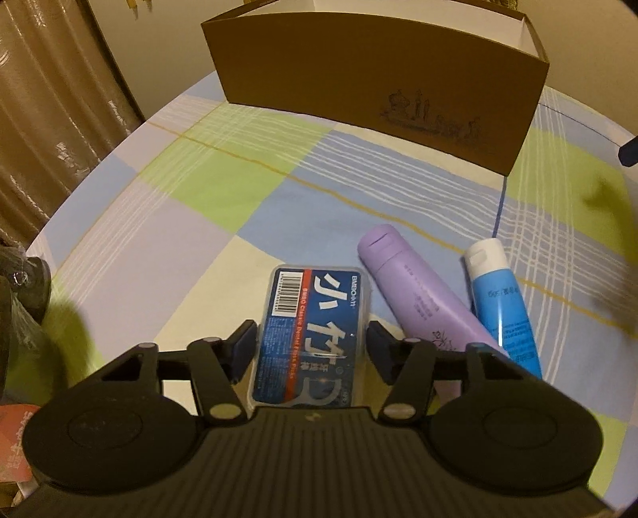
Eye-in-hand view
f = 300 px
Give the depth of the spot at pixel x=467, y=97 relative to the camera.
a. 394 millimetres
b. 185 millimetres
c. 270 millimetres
b
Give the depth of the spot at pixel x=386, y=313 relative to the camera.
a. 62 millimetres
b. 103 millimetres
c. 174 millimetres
c
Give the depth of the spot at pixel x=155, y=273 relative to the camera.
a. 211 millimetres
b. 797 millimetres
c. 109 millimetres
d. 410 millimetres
a
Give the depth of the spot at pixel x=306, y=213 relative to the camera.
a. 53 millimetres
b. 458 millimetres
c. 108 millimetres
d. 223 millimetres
d
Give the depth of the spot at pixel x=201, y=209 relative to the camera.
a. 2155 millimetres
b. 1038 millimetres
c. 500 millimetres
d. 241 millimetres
d
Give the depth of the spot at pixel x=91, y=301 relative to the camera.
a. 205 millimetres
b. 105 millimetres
a
